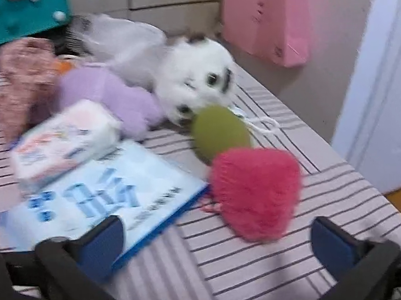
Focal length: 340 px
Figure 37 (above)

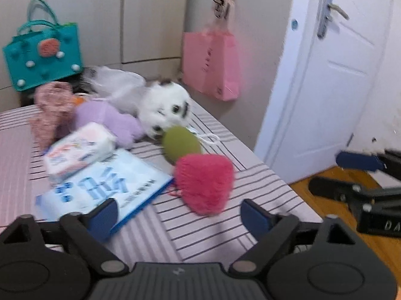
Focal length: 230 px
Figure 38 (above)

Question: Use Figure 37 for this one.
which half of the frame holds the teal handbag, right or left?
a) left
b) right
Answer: a

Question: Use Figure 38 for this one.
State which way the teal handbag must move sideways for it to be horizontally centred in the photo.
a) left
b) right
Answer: b

